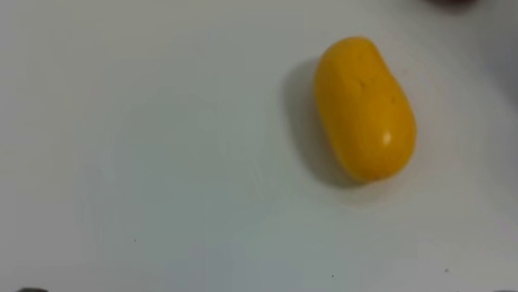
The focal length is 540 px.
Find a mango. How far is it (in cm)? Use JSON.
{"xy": [363, 108], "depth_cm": 35.9}
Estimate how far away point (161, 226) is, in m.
0.374
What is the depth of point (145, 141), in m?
0.407
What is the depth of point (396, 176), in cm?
40.1
